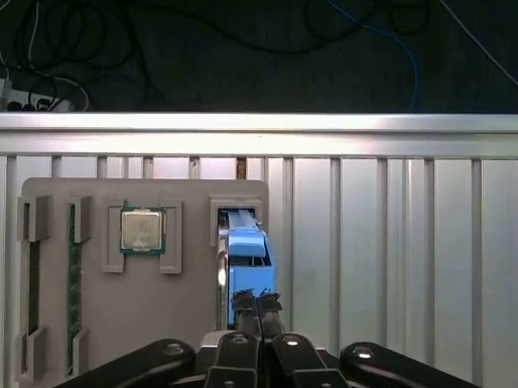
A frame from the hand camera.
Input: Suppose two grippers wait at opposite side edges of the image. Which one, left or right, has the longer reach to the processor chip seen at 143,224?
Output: right
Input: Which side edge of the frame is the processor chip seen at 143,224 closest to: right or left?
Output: left
